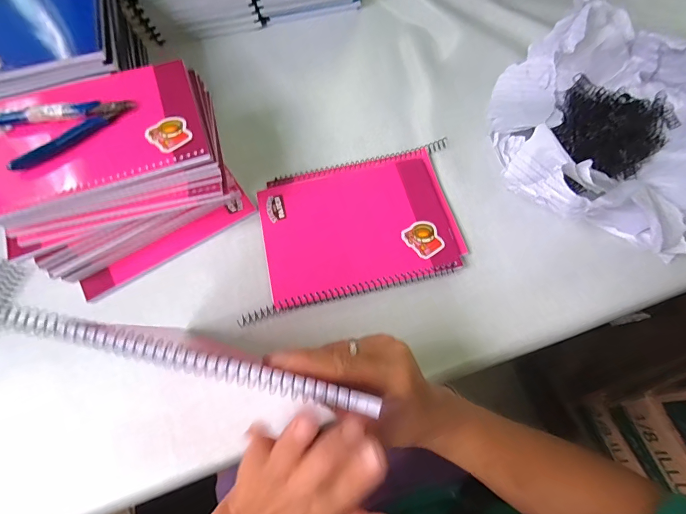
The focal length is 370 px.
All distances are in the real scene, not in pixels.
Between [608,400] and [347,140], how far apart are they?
0.759 m

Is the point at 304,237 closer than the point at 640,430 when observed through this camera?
Yes

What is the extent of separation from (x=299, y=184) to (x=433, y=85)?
243 millimetres

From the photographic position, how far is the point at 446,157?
45.6 cm

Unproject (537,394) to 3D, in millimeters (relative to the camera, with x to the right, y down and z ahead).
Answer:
(503, 357, 959)

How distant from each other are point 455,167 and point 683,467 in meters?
0.676

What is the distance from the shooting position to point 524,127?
44.3 centimetres

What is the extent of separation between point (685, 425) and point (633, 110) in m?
0.531

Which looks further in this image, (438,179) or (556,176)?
(438,179)

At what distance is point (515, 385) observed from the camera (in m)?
1.002

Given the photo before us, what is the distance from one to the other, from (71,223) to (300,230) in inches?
8.49

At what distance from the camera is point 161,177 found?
0.346 metres

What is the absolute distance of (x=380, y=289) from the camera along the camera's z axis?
0.380 meters

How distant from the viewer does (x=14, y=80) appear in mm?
377

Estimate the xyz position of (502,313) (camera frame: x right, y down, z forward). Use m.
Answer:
(0.158, 0.057, 0.370)

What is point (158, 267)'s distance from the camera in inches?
16.07

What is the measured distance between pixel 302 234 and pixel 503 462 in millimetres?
273

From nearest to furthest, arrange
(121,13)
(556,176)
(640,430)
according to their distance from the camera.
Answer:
(556,176) → (121,13) → (640,430)

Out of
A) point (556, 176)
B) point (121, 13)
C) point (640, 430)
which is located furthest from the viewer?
point (640, 430)

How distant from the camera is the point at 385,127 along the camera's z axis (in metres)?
0.480

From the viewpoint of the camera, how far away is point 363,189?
1.413 ft

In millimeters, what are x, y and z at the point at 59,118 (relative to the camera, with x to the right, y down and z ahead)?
(-272, -133, 356)

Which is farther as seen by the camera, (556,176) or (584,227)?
(584,227)
